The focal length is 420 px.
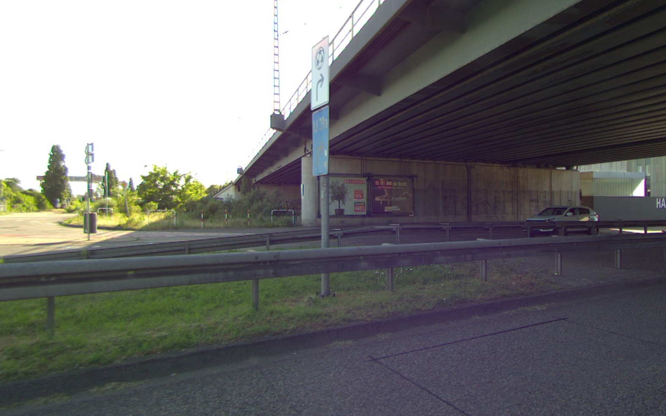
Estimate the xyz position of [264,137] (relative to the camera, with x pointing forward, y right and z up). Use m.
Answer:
(38.43, -6.28, 6.29)

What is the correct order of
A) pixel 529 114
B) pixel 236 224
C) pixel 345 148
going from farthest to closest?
pixel 345 148 > pixel 236 224 > pixel 529 114

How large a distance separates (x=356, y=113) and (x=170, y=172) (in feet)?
125

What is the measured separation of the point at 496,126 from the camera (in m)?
20.3

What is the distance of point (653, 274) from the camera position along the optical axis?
7783 mm

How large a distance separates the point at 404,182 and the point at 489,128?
10.3m

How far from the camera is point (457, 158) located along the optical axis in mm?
33460

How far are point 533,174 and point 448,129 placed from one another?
19.5 metres

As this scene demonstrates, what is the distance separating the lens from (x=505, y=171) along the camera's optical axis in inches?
1378

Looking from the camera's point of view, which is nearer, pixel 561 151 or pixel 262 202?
pixel 561 151

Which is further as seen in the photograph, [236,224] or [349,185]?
[349,185]

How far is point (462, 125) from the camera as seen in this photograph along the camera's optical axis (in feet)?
64.7

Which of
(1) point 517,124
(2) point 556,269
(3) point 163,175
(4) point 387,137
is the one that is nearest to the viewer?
(2) point 556,269

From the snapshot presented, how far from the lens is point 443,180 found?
32330 mm

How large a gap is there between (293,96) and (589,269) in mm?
6812

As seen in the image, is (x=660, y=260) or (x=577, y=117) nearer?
(x=660, y=260)

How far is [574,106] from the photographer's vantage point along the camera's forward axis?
1573cm

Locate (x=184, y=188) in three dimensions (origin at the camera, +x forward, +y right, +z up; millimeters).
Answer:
(51934, -18246, 2301)

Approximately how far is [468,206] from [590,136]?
1129 centimetres

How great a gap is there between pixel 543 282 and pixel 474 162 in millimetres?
28393

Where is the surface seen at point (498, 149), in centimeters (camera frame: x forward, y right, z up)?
(2853, 1152, 394)

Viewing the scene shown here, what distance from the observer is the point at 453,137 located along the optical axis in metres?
24.6

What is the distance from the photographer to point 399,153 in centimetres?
3124
